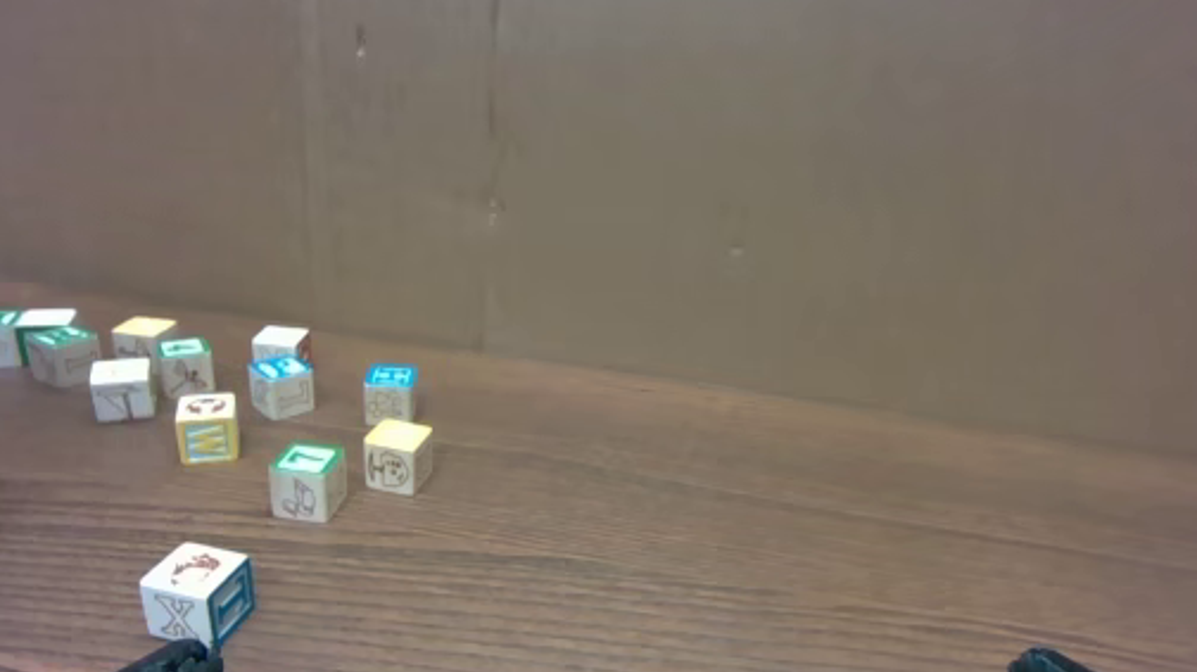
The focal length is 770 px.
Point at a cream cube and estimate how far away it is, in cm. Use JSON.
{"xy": [279, 373], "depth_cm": 49.3}
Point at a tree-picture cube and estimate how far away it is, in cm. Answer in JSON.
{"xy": [122, 373], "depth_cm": 47.0}
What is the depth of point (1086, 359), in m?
0.601
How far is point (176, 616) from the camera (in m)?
0.317
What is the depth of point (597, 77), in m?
0.543
